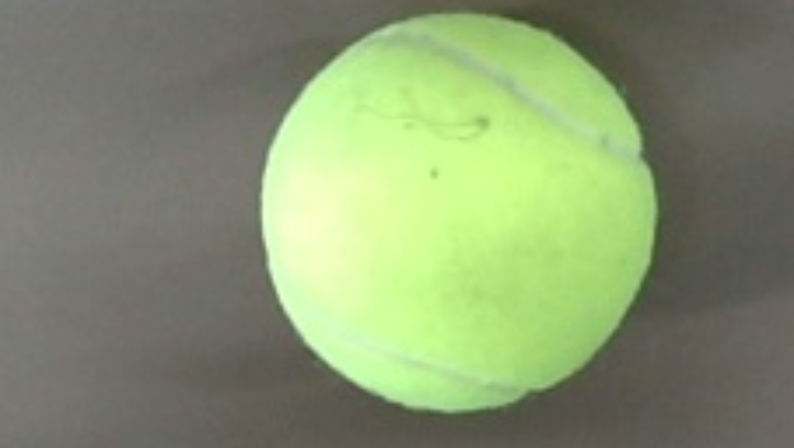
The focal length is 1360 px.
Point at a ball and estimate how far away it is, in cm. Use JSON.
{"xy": [463, 215], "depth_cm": 20.1}
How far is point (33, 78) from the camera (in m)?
0.248
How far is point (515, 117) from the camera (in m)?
0.205
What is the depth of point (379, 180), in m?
0.202
